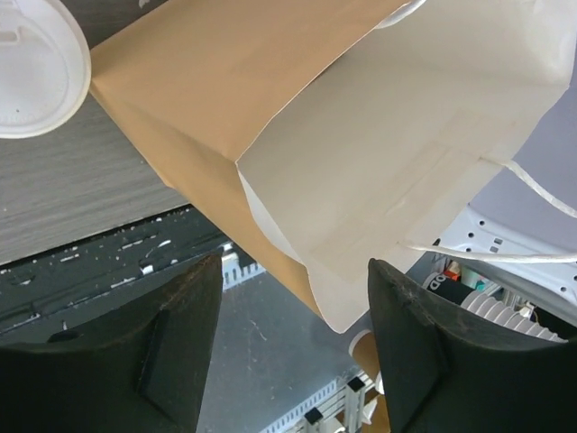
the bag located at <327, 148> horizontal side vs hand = Right
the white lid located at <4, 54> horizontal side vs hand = Left
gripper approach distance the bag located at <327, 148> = 16.8 cm
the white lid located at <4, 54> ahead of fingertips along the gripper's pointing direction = 11.5 cm
